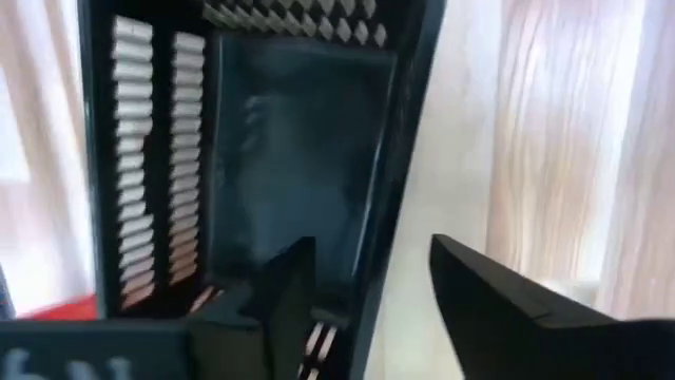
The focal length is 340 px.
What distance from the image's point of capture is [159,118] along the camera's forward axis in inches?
5.56

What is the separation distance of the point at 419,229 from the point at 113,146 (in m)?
0.128

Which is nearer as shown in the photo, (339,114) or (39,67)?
(339,114)

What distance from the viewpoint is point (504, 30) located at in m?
0.132

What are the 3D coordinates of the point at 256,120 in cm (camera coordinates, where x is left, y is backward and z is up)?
(4.1, -16.9, 3.5)

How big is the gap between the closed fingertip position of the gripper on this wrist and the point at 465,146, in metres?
0.067

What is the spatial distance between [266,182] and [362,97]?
6.4cm

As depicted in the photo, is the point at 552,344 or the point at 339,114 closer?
the point at 552,344

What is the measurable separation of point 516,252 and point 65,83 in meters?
0.263

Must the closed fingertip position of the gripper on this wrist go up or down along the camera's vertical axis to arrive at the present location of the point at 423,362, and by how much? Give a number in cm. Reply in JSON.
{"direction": "down", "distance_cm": 6.6}

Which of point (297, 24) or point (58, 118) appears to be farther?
point (58, 118)

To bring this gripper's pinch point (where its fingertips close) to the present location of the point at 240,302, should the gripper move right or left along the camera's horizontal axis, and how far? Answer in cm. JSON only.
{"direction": "left", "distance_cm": 2.9}

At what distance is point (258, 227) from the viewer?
18.1 centimetres

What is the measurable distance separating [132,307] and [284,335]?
0.107 m

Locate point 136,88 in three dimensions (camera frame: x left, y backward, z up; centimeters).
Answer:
(7.7, -12.8, 3.9)

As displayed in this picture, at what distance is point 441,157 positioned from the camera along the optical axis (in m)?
0.148

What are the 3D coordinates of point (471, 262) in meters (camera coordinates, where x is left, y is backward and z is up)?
(-0.032, -0.083, -0.017)

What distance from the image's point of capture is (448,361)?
0.538 ft

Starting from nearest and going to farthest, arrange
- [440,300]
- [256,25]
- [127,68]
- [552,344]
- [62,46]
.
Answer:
[552,344], [440,300], [127,68], [256,25], [62,46]

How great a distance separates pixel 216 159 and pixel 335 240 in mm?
75

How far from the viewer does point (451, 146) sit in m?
0.146

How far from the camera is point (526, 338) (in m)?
0.059

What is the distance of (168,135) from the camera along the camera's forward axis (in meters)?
0.147

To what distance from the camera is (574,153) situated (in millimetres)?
133

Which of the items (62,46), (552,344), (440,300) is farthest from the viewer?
(62,46)

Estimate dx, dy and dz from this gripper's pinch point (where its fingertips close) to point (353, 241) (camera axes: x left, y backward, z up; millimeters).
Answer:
(4, -58, -6)

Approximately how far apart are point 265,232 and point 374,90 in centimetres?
9.1
